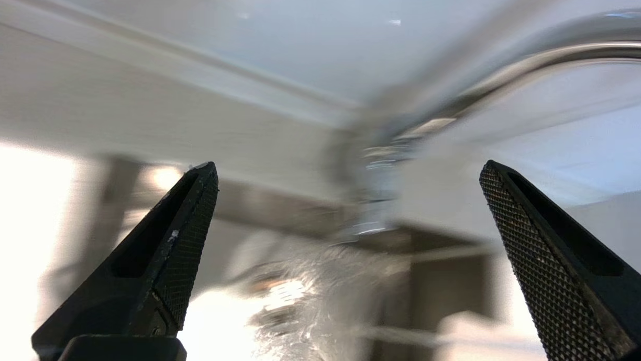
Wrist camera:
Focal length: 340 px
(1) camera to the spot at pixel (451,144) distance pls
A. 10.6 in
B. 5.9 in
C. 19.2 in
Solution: C.
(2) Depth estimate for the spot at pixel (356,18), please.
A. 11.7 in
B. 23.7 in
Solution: A.
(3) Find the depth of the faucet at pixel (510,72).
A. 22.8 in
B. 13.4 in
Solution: B.
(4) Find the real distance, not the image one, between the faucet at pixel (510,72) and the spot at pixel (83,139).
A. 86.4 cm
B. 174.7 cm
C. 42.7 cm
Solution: C.
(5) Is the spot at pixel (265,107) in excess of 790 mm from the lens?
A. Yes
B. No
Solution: B.
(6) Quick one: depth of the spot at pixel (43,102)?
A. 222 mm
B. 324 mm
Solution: B.
